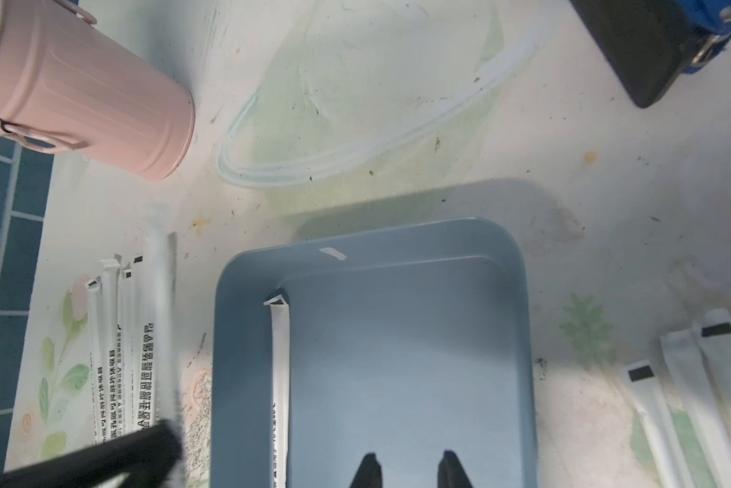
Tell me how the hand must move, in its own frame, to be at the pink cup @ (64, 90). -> 9.1in left, then 3.9in up, then 7.3in forward
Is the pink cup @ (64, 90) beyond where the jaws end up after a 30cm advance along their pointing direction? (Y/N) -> N
